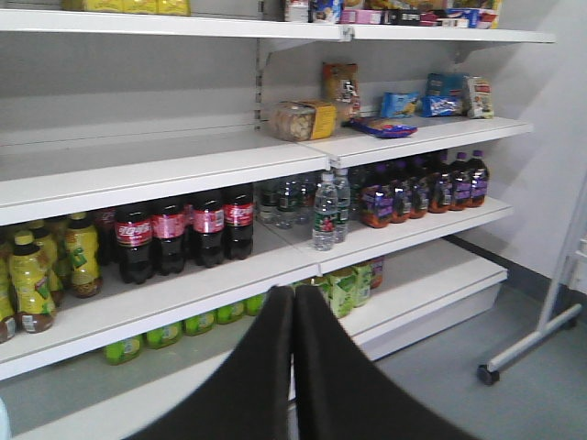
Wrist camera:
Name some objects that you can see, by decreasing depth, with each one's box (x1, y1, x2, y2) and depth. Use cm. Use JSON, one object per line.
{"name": "blue snack box", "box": [426, 73, 469, 96], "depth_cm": 166.6}
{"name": "blue snack bag", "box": [421, 96, 463, 117], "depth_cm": 161.1}
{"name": "blue snack bag", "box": [380, 93, 419, 118], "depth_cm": 153.9}
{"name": "clear plastic water bottle", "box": [296, 172, 316, 225], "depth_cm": 136.6}
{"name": "clear plastic water bottle", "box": [274, 176, 300, 229], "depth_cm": 135.9}
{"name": "clear plastic water bottle", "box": [334, 169, 350, 243], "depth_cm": 123.3}
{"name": "clear plastic water bottle", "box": [313, 172, 338, 251], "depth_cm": 121.9}
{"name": "dark cola bottle", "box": [223, 183, 254, 259], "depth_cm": 114.0}
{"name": "dark cola bottle", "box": [190, 189, 225, 268], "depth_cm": 110.5}
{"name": "dark cola bottle", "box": [151, 196, 185, 275], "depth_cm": 106.3}
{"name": "dark cola bottle", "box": [92, 207, 118, 266], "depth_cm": 104.2}
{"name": "dark cola bottle", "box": [115, 203, 154, 284], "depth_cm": 102.2}
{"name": "yellow bottle", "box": [65, 212, 102, 298], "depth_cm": 96.6}
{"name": "yellow bottle", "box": [28, 220, 64, 306], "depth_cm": 89.4}
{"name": "yellow bottle", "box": [8, 231, 56, 333], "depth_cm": 85.2}

